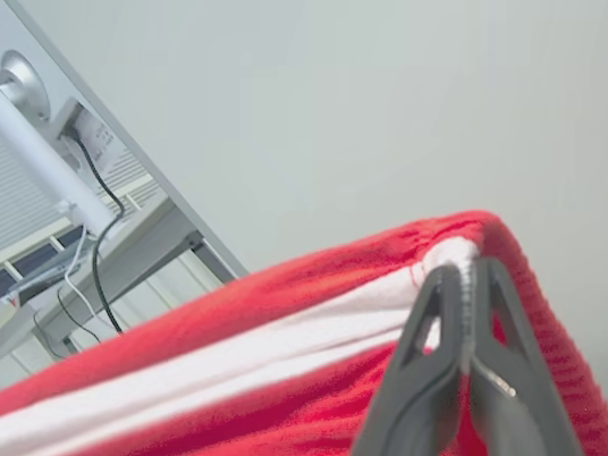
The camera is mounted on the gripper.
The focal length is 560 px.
Query: What's the depth to the point at column 255, row 25?
Result: 22.1in
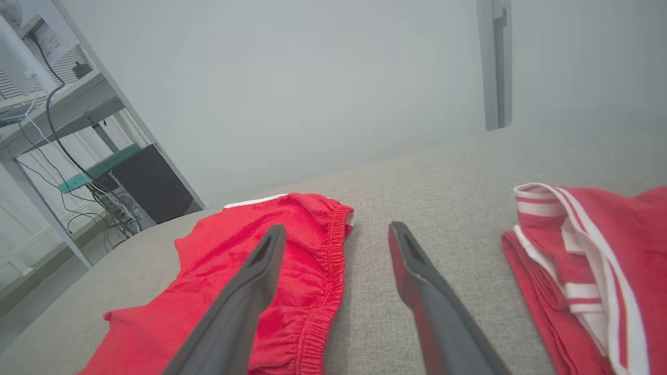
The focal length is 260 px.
Query: What's the depth to the point at column 451, row 115?
Result: 26.2in
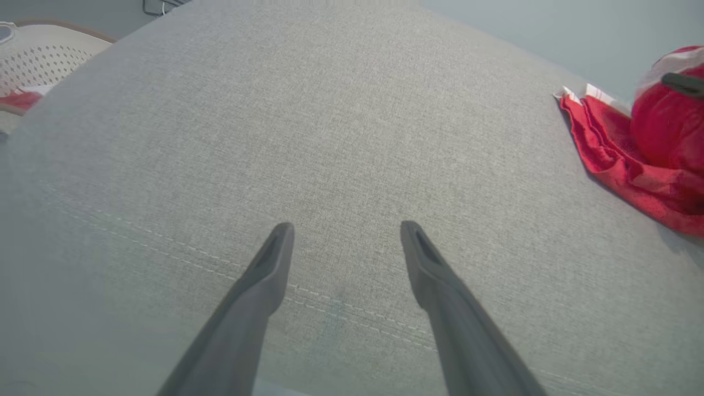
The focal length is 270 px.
Query: What's the depth to the point at column 230, row 304?
Result: 2.7in
